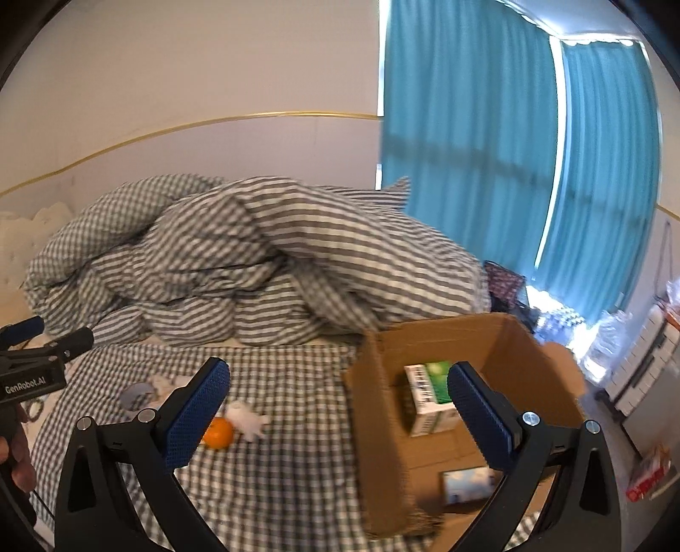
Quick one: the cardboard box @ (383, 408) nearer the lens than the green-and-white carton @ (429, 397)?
Yes.
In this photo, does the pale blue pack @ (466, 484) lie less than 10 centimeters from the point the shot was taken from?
No.
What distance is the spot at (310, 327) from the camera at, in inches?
About 21.3 inches.
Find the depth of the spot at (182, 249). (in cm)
About 44.3 centimeters.
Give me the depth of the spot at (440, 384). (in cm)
About 35.2 centimeters.
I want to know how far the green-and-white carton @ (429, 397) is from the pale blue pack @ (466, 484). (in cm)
About 14.8 centimeters.
